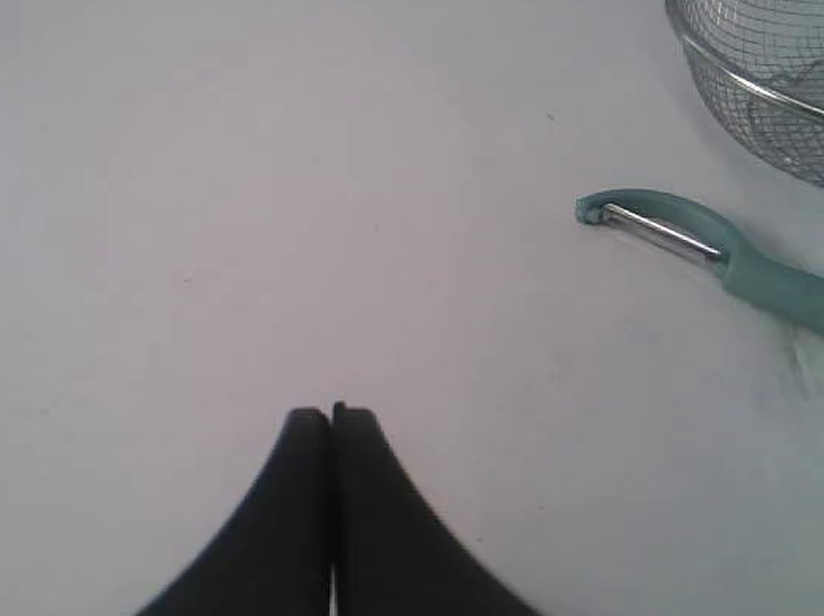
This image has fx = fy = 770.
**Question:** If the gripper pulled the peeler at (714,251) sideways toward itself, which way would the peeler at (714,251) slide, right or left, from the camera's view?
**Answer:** left

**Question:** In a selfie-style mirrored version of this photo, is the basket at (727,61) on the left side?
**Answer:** yes

